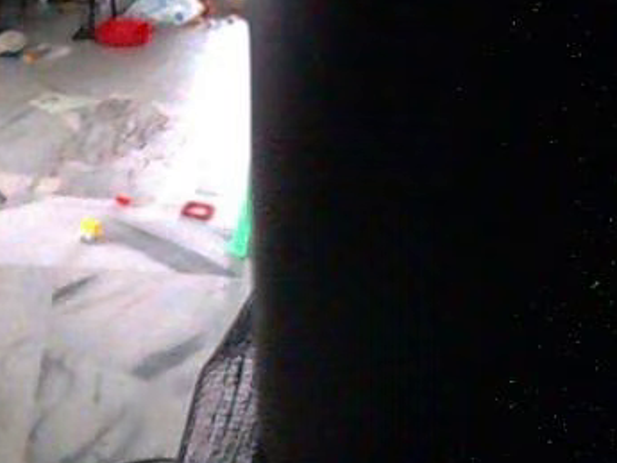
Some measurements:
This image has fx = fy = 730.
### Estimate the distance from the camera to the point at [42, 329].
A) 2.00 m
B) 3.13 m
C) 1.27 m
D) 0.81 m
C

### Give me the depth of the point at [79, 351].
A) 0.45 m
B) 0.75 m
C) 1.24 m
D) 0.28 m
C

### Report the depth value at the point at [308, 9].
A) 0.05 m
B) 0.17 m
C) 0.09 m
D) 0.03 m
A

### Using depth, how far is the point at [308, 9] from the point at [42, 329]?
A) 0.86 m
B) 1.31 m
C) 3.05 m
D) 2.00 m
B

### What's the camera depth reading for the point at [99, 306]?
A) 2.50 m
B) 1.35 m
B

